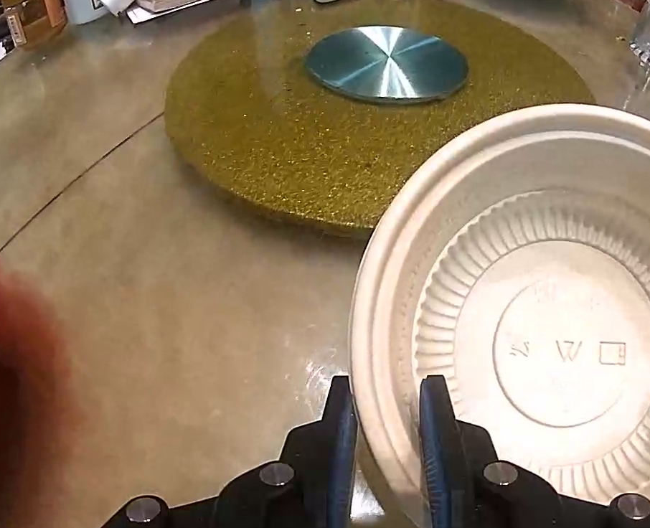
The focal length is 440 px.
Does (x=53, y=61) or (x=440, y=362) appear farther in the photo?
(x=53, y=61)

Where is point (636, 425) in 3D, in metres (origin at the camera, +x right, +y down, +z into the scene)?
(0.110, 0.059, 0.123)

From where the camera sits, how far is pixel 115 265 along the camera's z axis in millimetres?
237

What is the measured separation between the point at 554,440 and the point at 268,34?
36.3 cm

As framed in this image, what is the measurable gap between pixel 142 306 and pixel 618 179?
22.6cm

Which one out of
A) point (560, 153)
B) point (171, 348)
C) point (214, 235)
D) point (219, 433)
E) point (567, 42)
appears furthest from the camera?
point (567, 42)

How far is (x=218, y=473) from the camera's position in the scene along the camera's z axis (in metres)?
0.171

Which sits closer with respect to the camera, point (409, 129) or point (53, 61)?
point (409, 129)

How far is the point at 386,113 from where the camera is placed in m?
0.273

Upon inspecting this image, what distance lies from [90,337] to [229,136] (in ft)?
0.473

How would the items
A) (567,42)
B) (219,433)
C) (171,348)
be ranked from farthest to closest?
(567,42) → (171,348) → (219,433)

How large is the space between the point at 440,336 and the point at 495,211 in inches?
1.87

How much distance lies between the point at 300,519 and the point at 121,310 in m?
0.184

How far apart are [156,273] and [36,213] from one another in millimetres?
125

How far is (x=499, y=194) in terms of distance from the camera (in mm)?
141

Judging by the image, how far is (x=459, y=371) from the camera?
0.141 meters

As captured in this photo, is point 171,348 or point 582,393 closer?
point 582,393

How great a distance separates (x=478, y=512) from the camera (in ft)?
0.219

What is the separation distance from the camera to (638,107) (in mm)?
323

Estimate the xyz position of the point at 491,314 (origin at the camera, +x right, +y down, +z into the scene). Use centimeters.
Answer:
(5.8, 1.8, 14.5)

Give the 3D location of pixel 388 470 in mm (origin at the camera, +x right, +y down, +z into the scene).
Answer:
(14, 50, 99)

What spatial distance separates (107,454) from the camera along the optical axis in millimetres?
175

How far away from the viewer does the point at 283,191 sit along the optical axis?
0.235m
